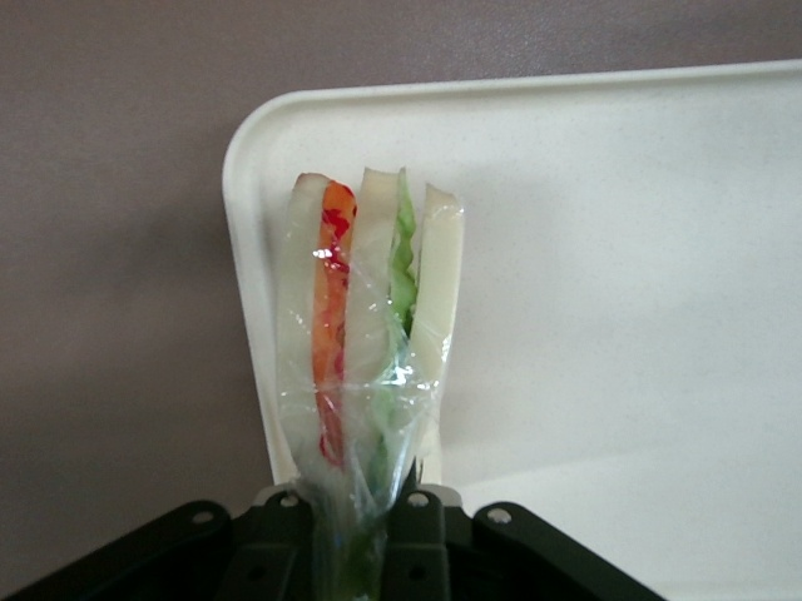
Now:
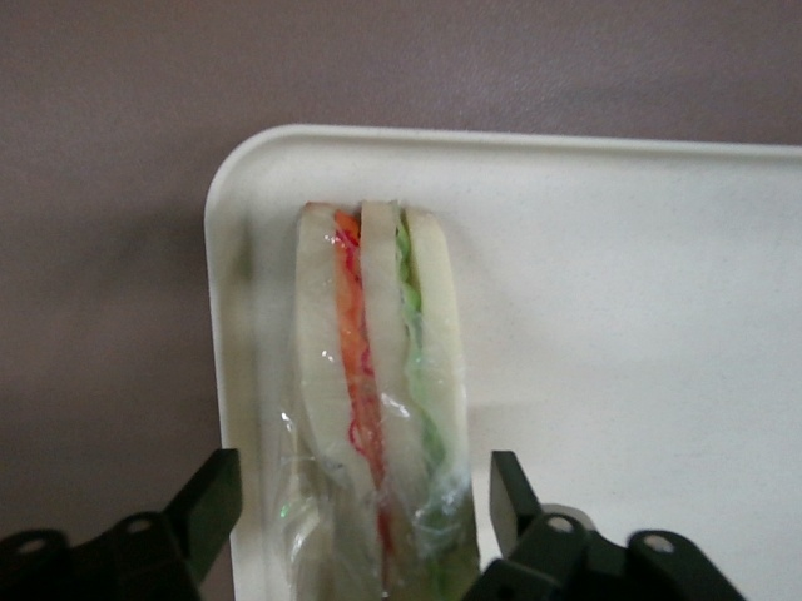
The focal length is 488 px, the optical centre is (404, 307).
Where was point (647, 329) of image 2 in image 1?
[646, 256]
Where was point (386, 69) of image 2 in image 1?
[376, 31]
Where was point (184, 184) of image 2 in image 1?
[200, 161]
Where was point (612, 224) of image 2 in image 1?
[603, 158]
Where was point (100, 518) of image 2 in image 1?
[158, 479]
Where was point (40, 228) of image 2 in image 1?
[75, 216]
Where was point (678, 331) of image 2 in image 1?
[676, 254]
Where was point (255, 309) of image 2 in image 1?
[277, 271]
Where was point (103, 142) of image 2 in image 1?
[122, 129]
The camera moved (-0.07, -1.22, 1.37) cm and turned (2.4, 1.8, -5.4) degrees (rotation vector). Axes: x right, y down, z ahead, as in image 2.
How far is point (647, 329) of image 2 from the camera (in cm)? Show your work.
Same point in image 1: (646, 256)
Lens distortion: small
With the camera's turn undone = (646, 256) rotated by (-2.4, -1.8, 5.4) degrees = (629, 299)
Disparity in y = 299 - 329 = -30 px
Pixels from centre = 299 - 307 = -8 px
Depth = (focal length * move down - pixels from centre * move ahead) / disparity = (488 * (-1.22) - (-8) * 1.37) / (-30) = (-595.36 - (-10.96)) / (-30) = -584.4 / (-30) = 19.5 cm
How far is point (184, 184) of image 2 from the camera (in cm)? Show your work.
Same point in image 1: (200, 161)
Lens distortion: small
With the camera's turn undone = (200, 161) rotated by (-2.4, -1.8, 5.4) degrees = (198, 162)
Disparity in y = 162 - 184 = -22 px
Pixels from centre = 162 - 307 = -145 px
Depth = (focal length * move down - pixels from centre * move ahead) / disparity = (488 * (-1.22) - (-145) * 1.37) / (-22) = (-595.36 - (-198.65)) / (-22) = -396.71 / (-22) = 18.0 cm
